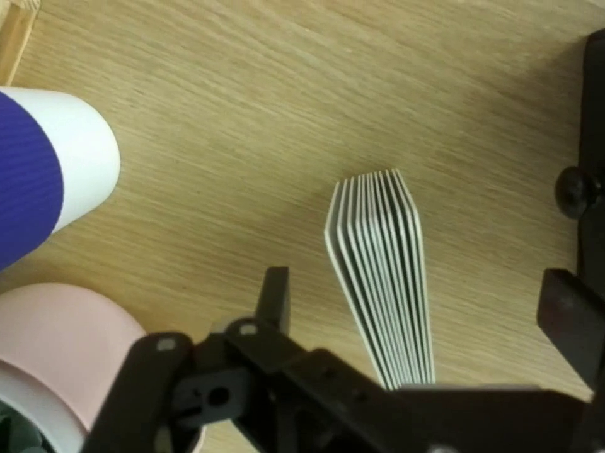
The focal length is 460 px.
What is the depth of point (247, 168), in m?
0.251
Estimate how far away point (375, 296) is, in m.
0.161
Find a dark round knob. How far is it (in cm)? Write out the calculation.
Location: (581, 194)
Edges: (569, 166), (587, 209)
Apparent size = sqrt((587 - 569)**2 + (209 - 166)**2) = 47 px
Physical size ~ 2.0 cm
Depth = focal length * physical size / apparent size = 460 * 2.0 / 47 = 19.6 cm
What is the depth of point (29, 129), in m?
0.182
